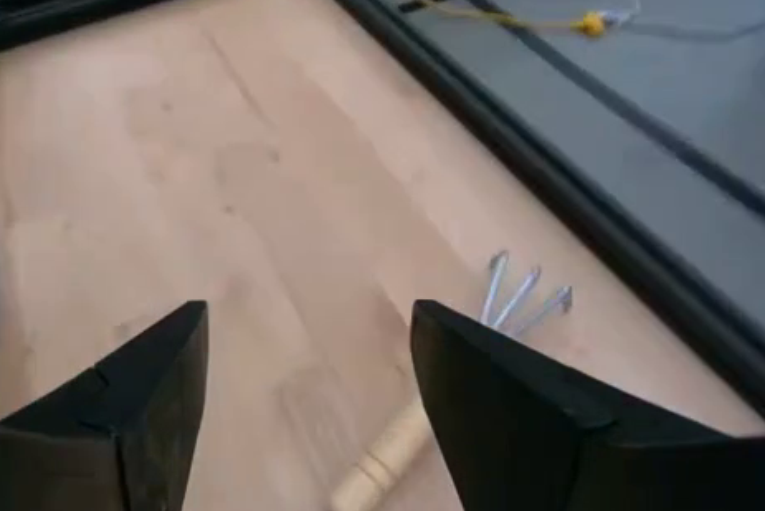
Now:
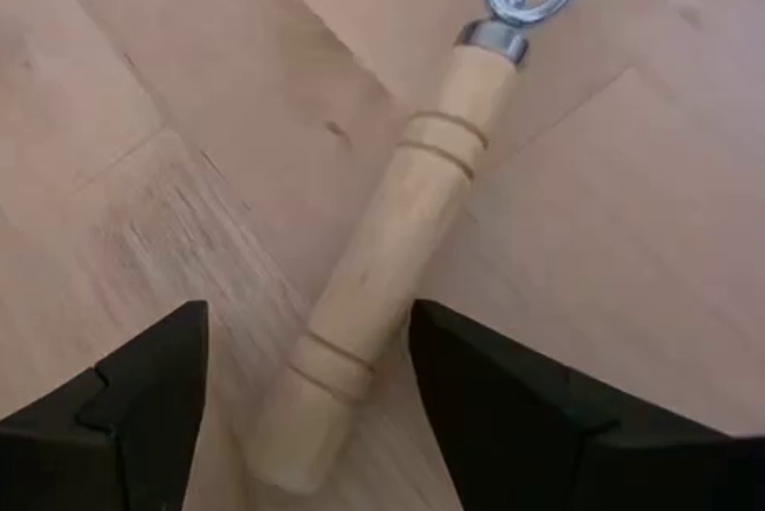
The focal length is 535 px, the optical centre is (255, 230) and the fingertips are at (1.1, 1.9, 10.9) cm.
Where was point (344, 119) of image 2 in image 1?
[404, 365]
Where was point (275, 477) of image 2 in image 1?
[338, 504]
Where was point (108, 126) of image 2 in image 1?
[285, 342]
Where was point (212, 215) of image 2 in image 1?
[332, 397]
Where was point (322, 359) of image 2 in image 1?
[373, 465]
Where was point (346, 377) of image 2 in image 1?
[383, 477]
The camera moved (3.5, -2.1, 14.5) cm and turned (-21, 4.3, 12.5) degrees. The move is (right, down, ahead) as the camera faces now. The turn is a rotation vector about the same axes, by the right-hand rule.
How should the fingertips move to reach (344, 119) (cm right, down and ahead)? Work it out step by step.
In image 1: (404, 365)
Lens distortion: small, but the parallax is too slight for a reliable depth
Depth ≈ 13.5 cm
Right of the camera = (x − centre x) × depth / focal length = (344 − 255) × 13.5 / 535 = 2.2 cm
Down from the camera = (y − centre y) × depth / focal length = (119 − 230) × 13.5 / 535 = -2.8 cm
Offset = (right, down, depth) − fingertips = (2.2, -2.8, 13.5) − (1.1, 1.9, 10.9) = (1.1, -4.7, 2.6) cm
Is that point where the fingertips would close? no
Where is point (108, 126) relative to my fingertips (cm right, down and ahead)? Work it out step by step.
In image 1: (285, 342)
Lens distortion: small
With the camera's turn undone = (285, 342) rotated by (21, -4.3, -12.5) degrees = (246, 140)
Disparity in x = 246 − 108 = 138 px
Pixels from centre = 246 − 255 = -9 px
Depth = (focal length × move right − pixels from centre × move ahead) / disparity = (535 × 3.5 − (-9) × 14.5) / 138 = (1872.5 − (-130.5)) / 138 = 2003 / 138 = 14.5 cm
Right of the camera = (x − centre x) × depth / focal length = (108 − 255) × 14.5 / 535 = -4.0 cm
Down from the camera = (y − centre y) × depth / focal length = (126 − 230) × 14.5 / 535 = -2.8 cm
Offset = (right, down, depth) − fingertips = (-4.0, -2.8, 14.5) − (1.1, 1.9, 10.9) = (-5.1, -4.7, 3.6) cm
Is that point where the fingertips would close? no
